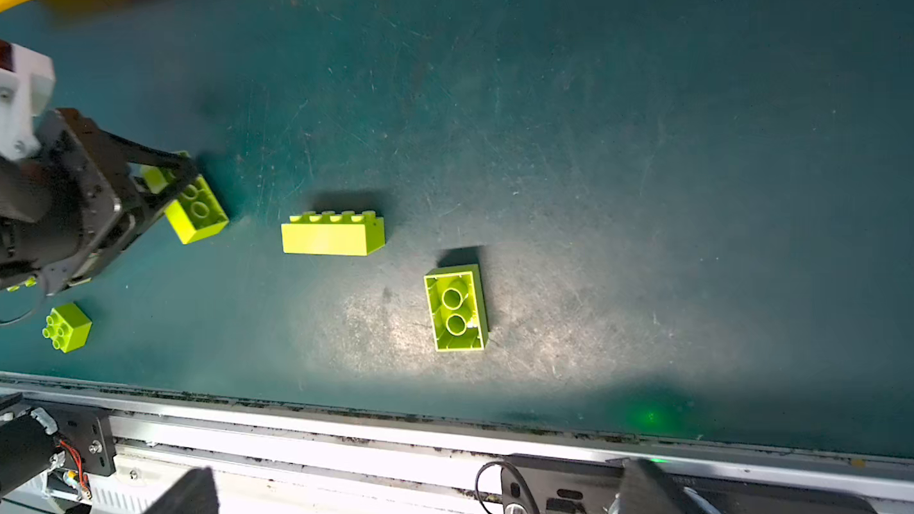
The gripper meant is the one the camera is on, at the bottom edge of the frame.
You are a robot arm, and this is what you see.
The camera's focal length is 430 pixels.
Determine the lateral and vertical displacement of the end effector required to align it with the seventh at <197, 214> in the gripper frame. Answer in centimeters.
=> The sideways and vertical offset from the gripper's axis to the seventh at <197, 214> is 15.6 centimeters to the left and 4.5 centimeters down.
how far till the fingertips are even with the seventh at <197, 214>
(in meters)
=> About 0.250 meters, forward only.
